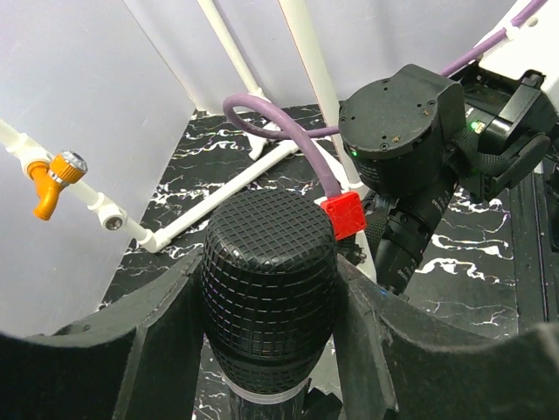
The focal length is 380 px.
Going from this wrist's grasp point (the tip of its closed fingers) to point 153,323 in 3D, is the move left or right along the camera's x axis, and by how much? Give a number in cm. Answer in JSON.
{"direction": "left", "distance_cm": 2.2}

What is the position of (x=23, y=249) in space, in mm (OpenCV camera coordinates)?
(-422, 65, 609)

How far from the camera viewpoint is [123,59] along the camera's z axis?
2.604 ft

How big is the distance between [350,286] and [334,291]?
17 millimetres

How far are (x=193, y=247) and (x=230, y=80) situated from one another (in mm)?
412

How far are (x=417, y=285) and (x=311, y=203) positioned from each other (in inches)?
18.30

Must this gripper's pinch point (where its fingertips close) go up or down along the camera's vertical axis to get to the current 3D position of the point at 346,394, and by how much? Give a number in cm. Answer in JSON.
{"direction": "down", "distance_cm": 3.3}

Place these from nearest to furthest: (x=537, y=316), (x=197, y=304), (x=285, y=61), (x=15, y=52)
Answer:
(x=197, y=304), (x=537, y=316), (x=15, y=52), (x=285, y=61)

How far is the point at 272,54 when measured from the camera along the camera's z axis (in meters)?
0.798

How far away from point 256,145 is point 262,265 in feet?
2.362

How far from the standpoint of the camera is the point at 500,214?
551 millimetres

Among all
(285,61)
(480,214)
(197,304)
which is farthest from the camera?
(285,61)

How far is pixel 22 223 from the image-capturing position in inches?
23.99

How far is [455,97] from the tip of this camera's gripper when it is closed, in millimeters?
152

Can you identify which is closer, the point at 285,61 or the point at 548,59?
the point at 548,59

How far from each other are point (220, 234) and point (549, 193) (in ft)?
1.892

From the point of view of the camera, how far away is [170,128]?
3.025ft

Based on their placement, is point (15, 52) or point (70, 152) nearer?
point (70, 152)

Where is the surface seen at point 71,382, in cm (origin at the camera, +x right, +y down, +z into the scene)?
(-2.8, 2.3, 5.0)

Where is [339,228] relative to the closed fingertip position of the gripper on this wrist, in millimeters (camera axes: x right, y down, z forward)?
(33, -10, 32)

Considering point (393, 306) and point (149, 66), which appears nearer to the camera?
point (393, 306)

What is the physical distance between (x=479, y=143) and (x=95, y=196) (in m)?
0.571

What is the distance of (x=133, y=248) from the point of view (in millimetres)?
790

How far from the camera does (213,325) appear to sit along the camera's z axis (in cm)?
11.9

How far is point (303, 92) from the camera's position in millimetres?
867

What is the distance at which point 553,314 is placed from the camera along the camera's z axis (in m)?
0.459

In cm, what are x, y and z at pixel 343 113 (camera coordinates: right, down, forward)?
(3.9, -5.9, 23.1)
